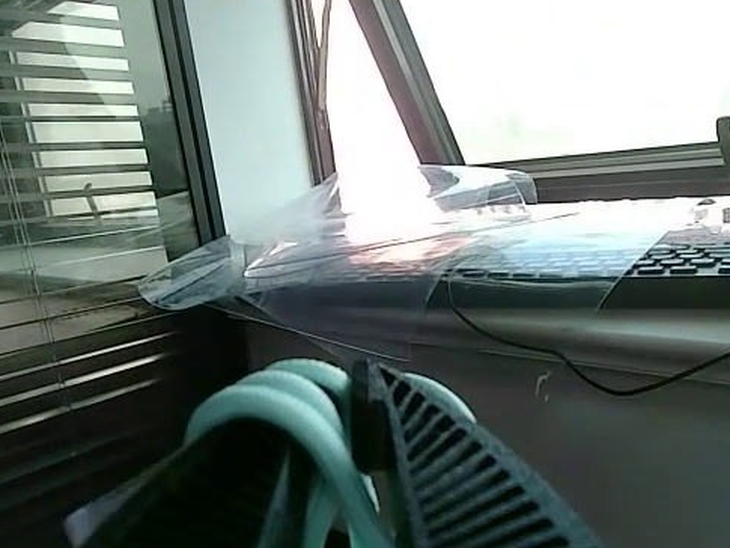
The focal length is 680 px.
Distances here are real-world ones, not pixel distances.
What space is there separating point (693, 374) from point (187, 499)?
41.2 centimetres

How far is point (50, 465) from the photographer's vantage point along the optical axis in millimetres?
726

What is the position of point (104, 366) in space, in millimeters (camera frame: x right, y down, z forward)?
(-293, 104, 776)

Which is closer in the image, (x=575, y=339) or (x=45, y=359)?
(x=575, y=339)

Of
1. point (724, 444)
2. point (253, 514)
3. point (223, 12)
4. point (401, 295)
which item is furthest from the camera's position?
point (223, 12)

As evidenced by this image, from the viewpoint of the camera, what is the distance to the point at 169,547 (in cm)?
8.8

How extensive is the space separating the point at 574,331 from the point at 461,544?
1.409 feet

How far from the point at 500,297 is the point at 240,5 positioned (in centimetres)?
57.8

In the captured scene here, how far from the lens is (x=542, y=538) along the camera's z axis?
0.087m

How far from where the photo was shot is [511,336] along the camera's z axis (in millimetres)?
528

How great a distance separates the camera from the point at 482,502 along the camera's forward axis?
0.308ft

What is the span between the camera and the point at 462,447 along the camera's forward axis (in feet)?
0.347

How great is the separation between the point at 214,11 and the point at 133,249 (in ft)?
1.082

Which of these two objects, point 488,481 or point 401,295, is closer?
point 488,481

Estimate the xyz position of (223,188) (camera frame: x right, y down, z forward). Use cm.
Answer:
(-18.3, -11.0, 88.5)

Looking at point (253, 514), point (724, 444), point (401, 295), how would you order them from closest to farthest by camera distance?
point (253, 514), point (724, 444), point (401, 295)

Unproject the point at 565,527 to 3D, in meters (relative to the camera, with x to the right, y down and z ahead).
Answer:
(0.026, 0.032, 0.088)

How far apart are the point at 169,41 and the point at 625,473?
714 millimetres

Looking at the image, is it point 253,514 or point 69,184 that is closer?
point 253,514

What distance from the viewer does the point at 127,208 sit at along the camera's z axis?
0.820 meters

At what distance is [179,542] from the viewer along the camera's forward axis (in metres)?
0.089

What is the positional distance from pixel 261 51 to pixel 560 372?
63.4 centimetres

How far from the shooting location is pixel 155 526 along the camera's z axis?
0.090 m
